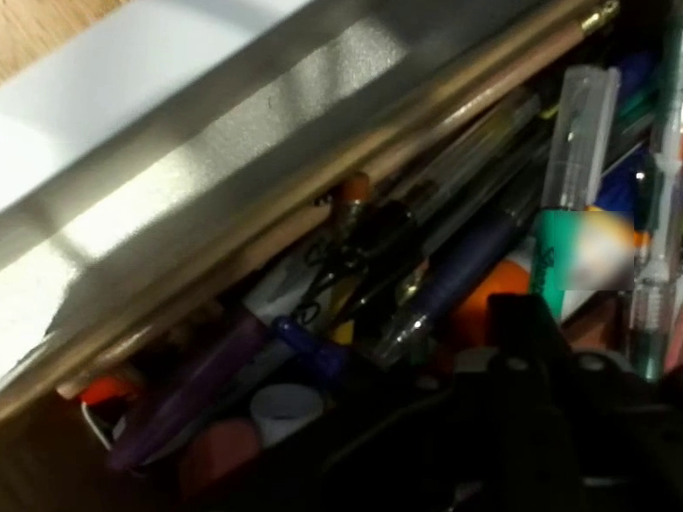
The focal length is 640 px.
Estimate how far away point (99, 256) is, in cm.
21.7
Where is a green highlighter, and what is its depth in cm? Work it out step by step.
Position in the image: (589, 97)
Edges: (544, 185), (595, 196)
Span in the image = sqrt((595 - 544)**2 + (196 - 185)**2) = 52 px
True span ~ 1.5 cm
Distance = focal length * true span / span in the image = 640 * 1.5 / 52 = 18.5 cm
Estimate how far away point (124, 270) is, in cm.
22.2
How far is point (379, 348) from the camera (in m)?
0.17
